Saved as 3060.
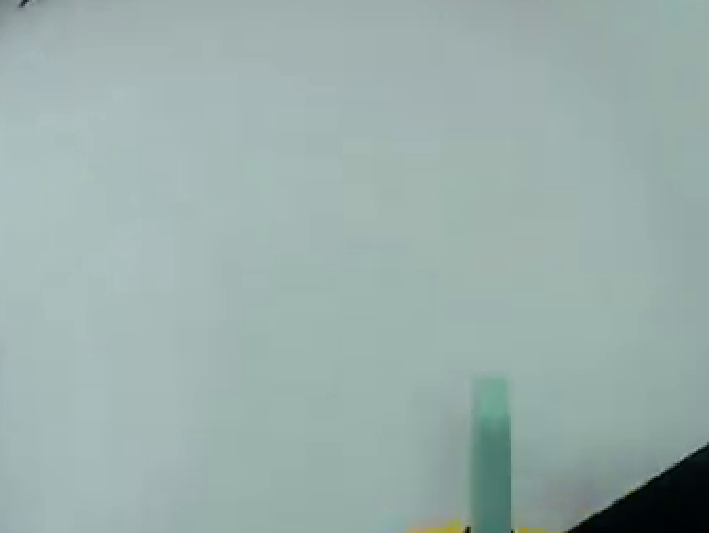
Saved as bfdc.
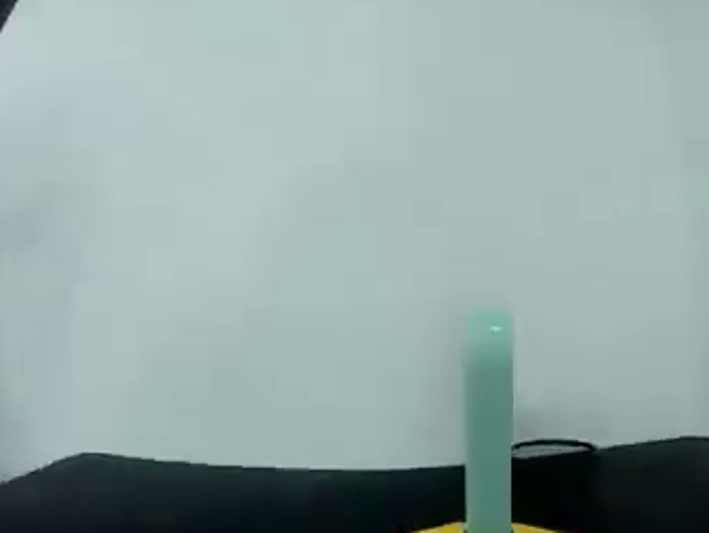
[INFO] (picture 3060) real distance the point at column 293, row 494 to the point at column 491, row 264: 16.5 inches
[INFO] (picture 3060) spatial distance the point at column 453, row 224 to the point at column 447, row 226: 0.4 inches
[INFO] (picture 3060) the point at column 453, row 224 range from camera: 25.3 inches
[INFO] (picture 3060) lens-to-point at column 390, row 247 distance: 24.5 inches
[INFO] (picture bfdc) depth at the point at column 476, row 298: 27.6 inches
